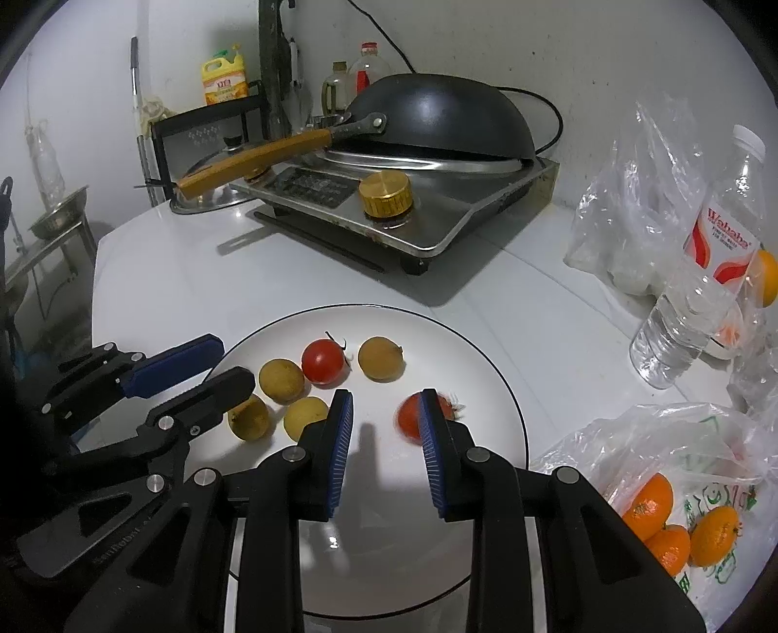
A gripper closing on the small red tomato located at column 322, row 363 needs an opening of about 2.6 cm.
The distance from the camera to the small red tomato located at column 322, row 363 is 16.5 cm.
